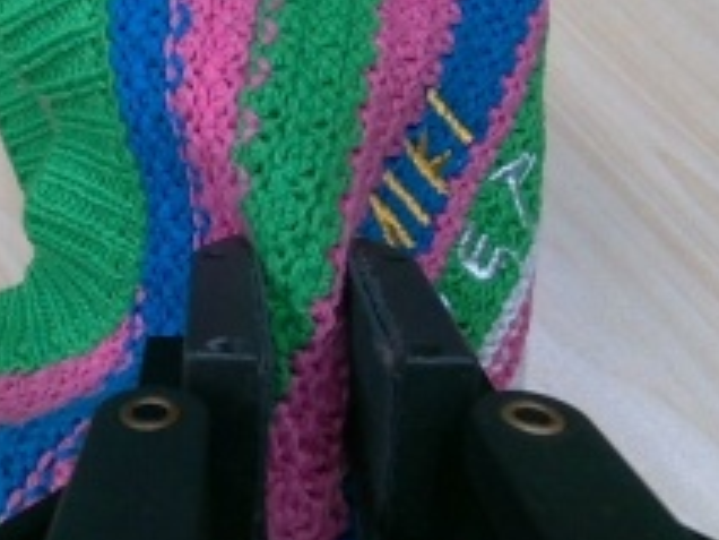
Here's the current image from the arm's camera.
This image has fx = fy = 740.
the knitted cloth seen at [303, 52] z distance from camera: 4 inches.
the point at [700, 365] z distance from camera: 9 inches.
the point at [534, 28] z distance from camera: 5 inches.
